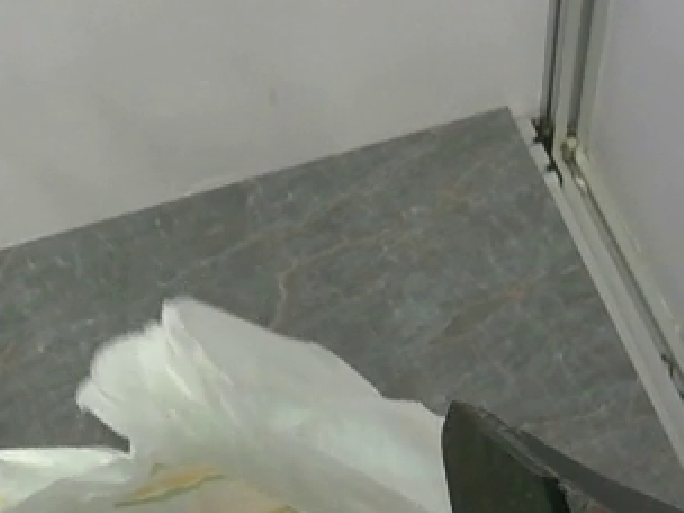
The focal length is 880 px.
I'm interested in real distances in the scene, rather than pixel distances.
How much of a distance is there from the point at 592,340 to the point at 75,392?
1.188ft

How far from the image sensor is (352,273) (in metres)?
0.66

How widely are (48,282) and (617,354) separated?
1.397ft

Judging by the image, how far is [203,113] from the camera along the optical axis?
0.66 meters

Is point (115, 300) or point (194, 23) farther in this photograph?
point (115, 300)

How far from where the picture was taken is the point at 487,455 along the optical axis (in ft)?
0.44

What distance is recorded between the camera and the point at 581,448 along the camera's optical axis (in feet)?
1.84

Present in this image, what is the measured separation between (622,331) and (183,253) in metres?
0.32

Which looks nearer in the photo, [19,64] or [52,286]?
[19,64]

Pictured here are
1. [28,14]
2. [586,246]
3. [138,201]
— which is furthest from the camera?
[138,201]

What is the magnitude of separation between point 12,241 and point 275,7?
0.30 meters

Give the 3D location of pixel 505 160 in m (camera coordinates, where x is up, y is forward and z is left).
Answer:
(0.072, 0.695, -0.121)

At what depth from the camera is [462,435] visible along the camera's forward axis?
0.480ft

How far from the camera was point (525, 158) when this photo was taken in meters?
0.69

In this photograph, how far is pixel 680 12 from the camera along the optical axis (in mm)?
526

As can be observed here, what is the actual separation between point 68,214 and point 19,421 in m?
0.18

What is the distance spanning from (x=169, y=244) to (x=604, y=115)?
0.34 m

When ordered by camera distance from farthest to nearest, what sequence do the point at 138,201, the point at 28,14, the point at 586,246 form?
the point at 138,201 → the point at 586,246 → the point at 28,14

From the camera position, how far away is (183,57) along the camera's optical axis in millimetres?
612

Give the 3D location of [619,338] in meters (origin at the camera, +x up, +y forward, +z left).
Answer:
(-0.054, 0.600, -0.179)

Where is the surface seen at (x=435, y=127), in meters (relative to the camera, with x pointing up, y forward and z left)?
(0.102, 0.723, -0.072)

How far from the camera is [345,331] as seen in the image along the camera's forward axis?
24.73 inches
